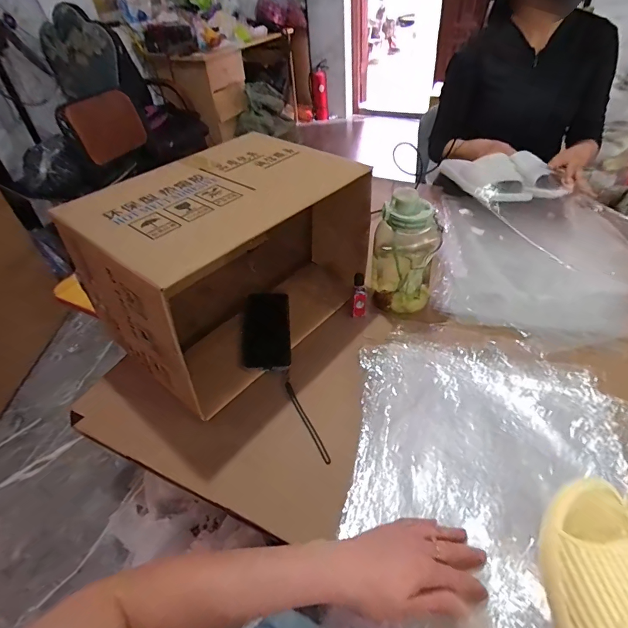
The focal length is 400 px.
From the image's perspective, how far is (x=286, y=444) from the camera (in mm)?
582

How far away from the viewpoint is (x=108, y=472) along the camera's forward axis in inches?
49.22

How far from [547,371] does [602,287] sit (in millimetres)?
294

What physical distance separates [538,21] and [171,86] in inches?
84.47

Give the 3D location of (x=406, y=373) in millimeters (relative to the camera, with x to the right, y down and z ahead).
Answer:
(140, 90, 598)

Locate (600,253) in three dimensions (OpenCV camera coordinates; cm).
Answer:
(58.9, -12.3, 80.4)

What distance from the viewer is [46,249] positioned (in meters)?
1.91

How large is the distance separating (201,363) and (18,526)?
3.441ft

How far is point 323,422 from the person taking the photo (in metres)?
0.61

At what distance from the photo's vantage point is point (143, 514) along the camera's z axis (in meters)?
1.09

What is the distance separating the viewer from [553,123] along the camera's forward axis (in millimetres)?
1051

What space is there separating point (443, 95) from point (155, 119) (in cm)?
205.6

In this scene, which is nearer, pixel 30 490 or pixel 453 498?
pixel 453 498

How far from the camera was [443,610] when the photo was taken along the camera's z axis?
1.214 ft

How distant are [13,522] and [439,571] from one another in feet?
4.49

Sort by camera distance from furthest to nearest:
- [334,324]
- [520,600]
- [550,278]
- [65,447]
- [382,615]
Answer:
[65,447] > [550,278] > [334,324] > [520,600] > [382,615]

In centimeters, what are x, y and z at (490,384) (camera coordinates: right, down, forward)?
(25.9, 10.3, 57.9)

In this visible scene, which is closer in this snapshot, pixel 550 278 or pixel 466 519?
pixel 466 519

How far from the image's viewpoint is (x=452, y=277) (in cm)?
75.2

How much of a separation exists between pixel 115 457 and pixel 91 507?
14.8 centimetres

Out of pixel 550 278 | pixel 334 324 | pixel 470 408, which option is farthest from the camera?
pixel 550 278

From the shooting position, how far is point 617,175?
2.12m
